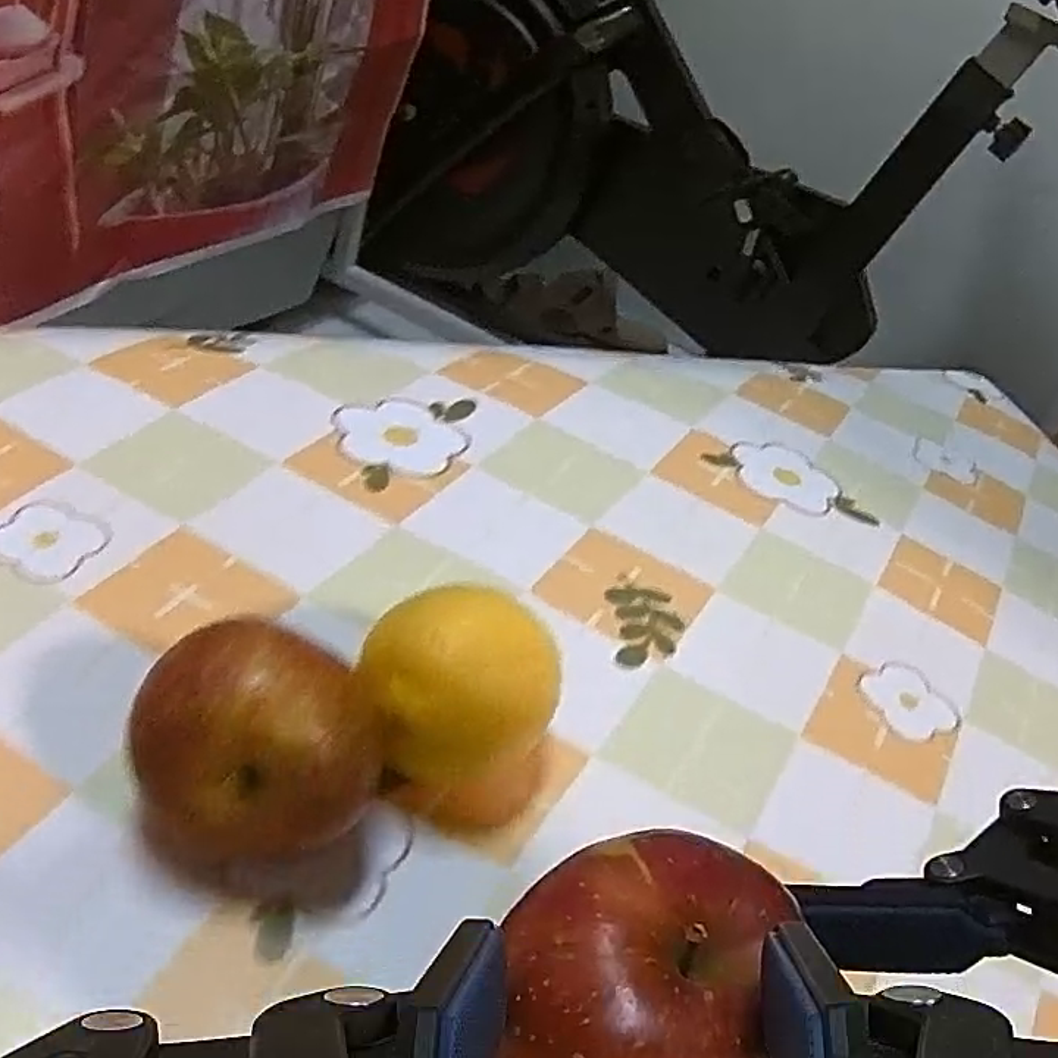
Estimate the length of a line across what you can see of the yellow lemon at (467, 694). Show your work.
Actual size: about 5.1 cm
Endpoints: (433, 588), (491, 766)
Size in the image = sqrt((491 - 433)^2 + (766 - 588)^2) = 187 px
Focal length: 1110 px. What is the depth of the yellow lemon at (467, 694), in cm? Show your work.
Depth = focal length * actual size / size in the image = 1110 * 5.1 / 187 = 30.3 cm
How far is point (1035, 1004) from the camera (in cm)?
33.0
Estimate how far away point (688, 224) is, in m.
1.250
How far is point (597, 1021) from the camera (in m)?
0.154
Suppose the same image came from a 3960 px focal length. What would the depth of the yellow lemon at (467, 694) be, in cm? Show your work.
Depth = focal length * actual size / size in the image = 3960 * 5.1 / 187 = 108.0 cm
